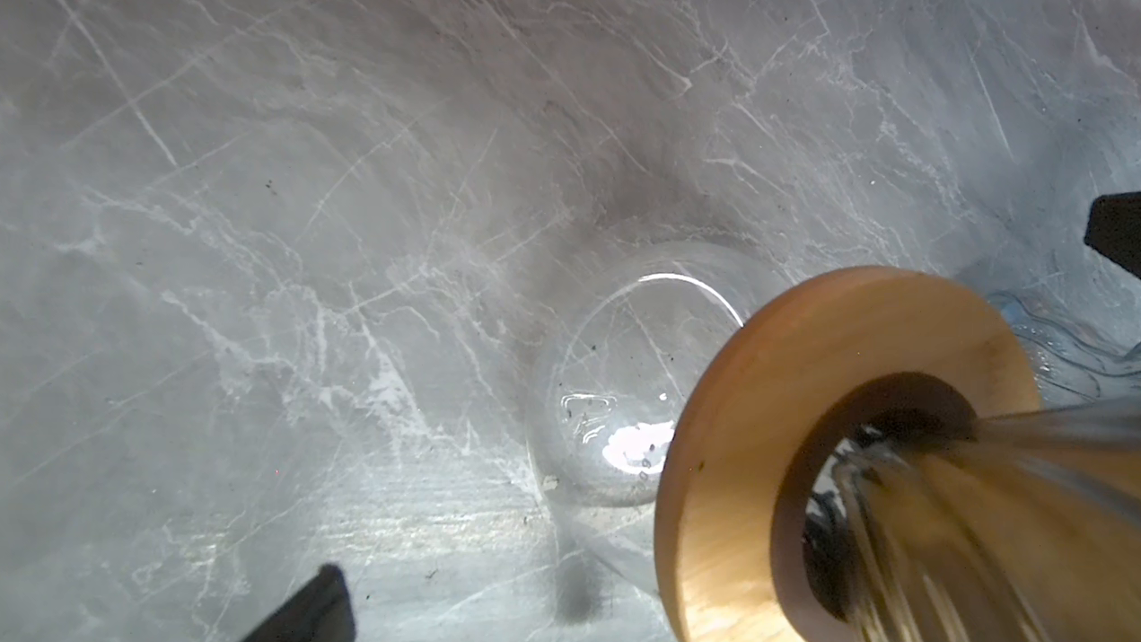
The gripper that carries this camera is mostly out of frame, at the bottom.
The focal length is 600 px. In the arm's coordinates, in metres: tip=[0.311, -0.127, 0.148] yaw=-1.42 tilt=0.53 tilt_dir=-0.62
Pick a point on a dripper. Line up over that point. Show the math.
Dripper: at (730, 443)
Spot straight below the gripper: (498, 373)
Gap right in the picture ≈ 0.024 m
Gap up in the picture ≈ 0.016 m, after correcting for the viewing angle (in raw pixels, the point is below the landing spot)
Picture right, in the arm's axes = (cos(yaw), sin(yaw)) = (cos(-1.42), sin(-1.42)) = (0.150, -0.989)
Picture up, in the arm's axes = (-sin(yaw), cos(yaw)) = (0.989, 0.150)
Move = gap right · picture right + gap up · picture up = 0.024 · (0.150, -0.989) + 0.016 · (0.989, 0.150) = (0.019, -0.021) m
New position = tip + move = (0.311, -0.127) + (0.019, -0.021) = (0.330, -0.148) m
Distance to move = √(0.019² + (-0.021)²) = 0.028 m
Lined up before the move (within 0.02 m)? 0.028 ≥ 0.02, so no
